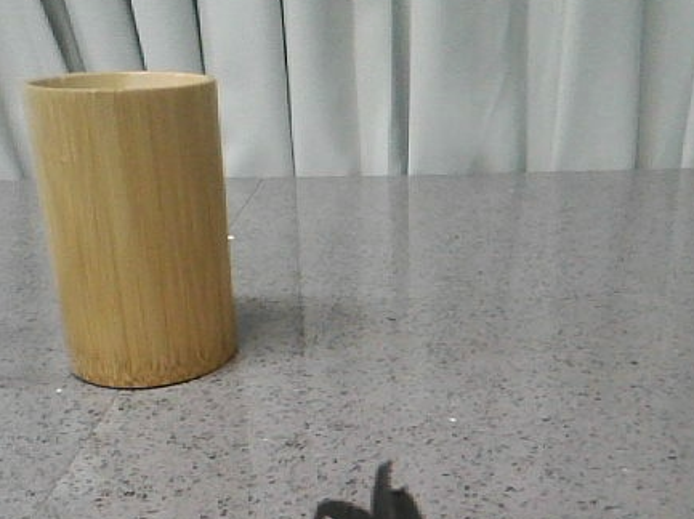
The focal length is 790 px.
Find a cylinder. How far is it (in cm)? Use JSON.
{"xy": [127, 143], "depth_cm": 31.5}
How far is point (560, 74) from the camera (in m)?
0.703
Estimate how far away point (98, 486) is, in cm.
29.0
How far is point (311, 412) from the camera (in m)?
0.336
